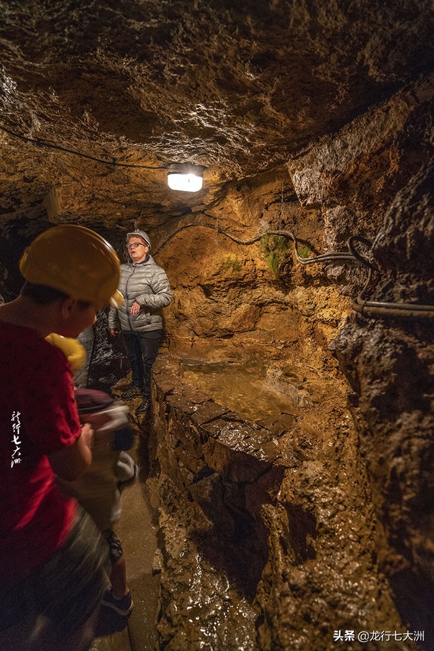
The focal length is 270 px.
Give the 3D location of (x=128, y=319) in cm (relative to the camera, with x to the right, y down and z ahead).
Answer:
(-137, -8, 424)

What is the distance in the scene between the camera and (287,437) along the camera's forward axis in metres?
2.47

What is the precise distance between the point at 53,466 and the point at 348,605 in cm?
178

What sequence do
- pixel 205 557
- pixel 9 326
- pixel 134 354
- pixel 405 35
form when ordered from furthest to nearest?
pixel 134 354, pixel 205 557, pixel 405 35, pixel 9 326

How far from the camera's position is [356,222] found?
232 cm

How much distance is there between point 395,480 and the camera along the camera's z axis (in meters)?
1.50

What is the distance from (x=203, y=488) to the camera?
279cm

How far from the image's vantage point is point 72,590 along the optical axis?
137 cm

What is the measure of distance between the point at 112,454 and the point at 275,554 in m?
1.54

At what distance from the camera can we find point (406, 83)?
5.62 feet

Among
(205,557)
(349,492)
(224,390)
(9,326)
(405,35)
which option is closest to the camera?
(9,326)

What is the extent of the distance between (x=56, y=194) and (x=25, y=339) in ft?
13.0

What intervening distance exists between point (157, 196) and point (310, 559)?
473 cm

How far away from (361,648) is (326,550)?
1.36 ft

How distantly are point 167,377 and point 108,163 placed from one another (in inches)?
110

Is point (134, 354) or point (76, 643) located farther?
point (134, 354)

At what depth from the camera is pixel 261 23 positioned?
1365 millimetres

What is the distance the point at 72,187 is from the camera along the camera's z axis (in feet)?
12.8

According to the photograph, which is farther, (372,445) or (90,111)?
(90,111)

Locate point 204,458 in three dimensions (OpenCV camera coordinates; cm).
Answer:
(-13, 135, 279)

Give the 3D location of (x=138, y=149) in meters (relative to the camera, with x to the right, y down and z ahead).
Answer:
(-0.81, -1.82, 2.85)

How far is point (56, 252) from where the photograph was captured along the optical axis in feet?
4.24
